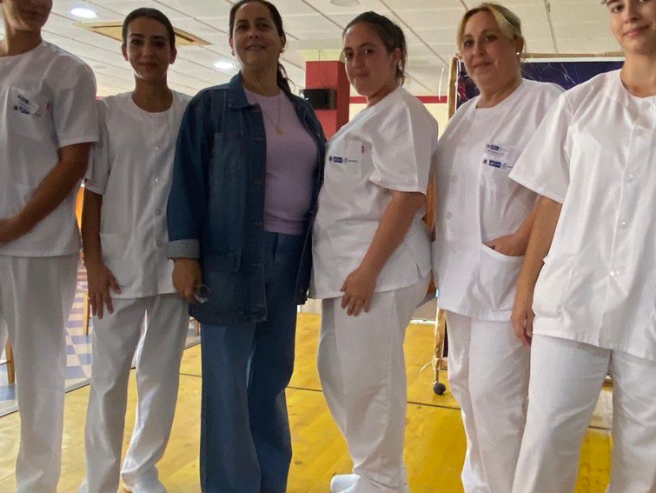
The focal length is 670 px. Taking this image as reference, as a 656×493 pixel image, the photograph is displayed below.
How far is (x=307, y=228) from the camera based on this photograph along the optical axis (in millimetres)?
2062

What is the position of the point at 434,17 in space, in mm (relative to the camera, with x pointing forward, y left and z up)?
(6665, -1058, 2258)

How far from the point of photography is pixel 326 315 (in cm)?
209

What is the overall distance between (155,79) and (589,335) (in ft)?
4.63

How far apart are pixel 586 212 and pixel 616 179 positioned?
0.31ft

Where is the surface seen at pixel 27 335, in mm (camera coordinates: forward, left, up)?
(2044, 878, -262)

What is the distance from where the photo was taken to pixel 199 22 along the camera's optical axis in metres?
7.21

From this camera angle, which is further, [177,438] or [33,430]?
[177,438]

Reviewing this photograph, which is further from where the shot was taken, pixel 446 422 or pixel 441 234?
pixel 446 422

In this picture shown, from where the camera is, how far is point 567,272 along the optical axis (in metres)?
1.49

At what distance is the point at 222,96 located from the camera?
194 centimetres

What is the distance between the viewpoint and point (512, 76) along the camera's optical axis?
182 centimetres

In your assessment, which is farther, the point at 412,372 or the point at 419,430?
the point at 412,372

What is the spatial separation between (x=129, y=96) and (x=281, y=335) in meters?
0.85

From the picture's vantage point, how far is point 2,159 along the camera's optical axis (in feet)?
6.56

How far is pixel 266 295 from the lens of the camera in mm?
2001

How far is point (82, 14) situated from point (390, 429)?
639 cm

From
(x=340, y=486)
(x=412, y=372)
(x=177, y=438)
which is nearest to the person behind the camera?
(x=340, y=486)

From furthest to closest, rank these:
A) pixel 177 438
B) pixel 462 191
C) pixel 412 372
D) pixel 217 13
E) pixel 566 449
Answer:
1. pixel 217 13
2. pixel 412 372
3. pixel 177 438
4. pixel 462 191
5. pixel 566 449

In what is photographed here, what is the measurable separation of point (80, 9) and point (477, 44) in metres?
6.10

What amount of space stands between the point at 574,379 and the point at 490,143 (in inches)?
26.0

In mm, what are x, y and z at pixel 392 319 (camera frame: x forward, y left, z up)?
(1954, -190, -213)

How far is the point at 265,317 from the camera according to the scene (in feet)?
6.43
